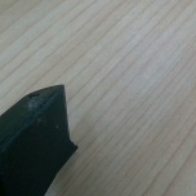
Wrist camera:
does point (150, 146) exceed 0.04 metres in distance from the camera Yes
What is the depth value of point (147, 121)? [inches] Roughly 4.0 inches
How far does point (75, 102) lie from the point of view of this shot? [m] Roughly 0.111 metres
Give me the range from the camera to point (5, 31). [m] Roughly 0.133 metres
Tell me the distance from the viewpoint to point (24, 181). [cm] Roughly 7.1 centimetres
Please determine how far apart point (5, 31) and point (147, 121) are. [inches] Roughly 3.0 inches
